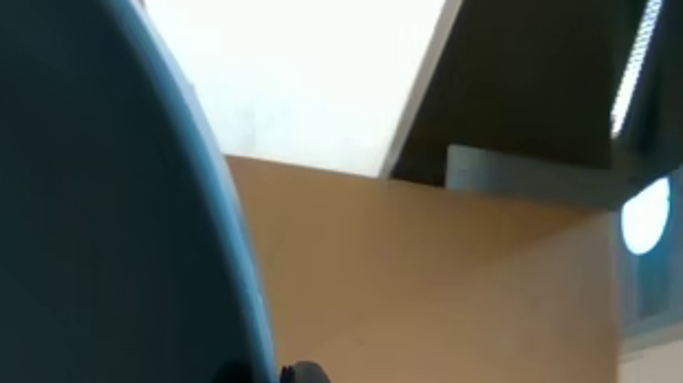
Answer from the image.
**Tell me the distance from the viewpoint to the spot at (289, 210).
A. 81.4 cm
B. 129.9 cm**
B. 129.9 cm

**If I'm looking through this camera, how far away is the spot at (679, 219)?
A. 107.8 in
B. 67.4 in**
A. 107.8 in

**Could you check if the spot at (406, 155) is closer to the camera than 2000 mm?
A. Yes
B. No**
A. Yes

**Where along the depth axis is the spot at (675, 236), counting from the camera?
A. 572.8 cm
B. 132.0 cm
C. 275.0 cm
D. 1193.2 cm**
C. 275.0 cm

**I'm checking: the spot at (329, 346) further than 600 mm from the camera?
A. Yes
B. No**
A. Yes

